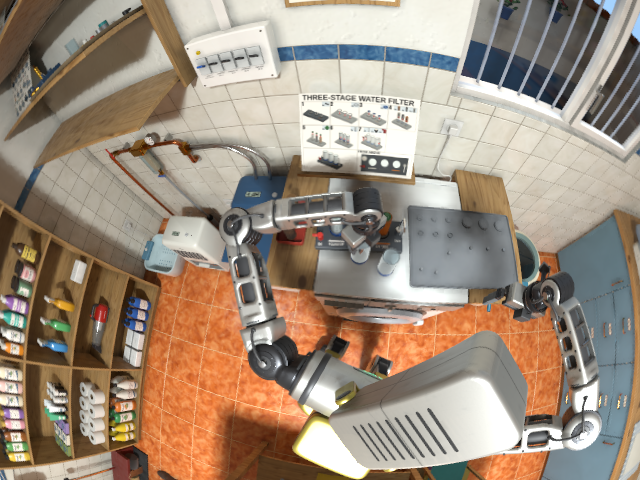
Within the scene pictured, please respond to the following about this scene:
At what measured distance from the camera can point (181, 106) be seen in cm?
89.0

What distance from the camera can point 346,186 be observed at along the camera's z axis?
3.444ft

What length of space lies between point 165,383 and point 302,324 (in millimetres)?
1296

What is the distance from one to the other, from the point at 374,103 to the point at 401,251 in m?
0.537

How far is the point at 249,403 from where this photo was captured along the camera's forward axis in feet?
4.735

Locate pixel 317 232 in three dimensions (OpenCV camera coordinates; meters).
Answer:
(-0.010, -0.029, 0.942)

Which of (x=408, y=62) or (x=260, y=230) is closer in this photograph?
(x=260, y=230)

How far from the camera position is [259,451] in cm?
114.2

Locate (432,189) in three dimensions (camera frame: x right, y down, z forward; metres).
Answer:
(0.499, -0.224, 1.006)

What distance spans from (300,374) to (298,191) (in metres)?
0.794

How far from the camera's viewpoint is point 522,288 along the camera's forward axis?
0.408 meters

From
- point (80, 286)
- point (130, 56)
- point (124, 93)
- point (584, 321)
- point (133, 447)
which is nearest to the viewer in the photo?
point (584, 321)

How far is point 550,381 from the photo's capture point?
3.858 ft

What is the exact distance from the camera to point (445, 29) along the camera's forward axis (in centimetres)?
48.1

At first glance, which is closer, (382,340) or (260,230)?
(260,230)

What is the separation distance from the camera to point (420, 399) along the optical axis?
0.648ft

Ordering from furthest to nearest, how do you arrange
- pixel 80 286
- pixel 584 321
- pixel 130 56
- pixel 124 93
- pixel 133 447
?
pixel 133 447
pixel 80 286
pixel 124 93
pixel 130 56
pixel 584 321

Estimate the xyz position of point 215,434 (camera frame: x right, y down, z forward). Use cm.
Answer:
(-78.6, 146.3, 134.2)

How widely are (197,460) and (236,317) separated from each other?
4.321 ft

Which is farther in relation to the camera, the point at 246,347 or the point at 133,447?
the point at 133,447

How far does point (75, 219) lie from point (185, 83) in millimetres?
1394

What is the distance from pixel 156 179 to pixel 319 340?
5.370 ft

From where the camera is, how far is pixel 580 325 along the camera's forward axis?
9.81 inches
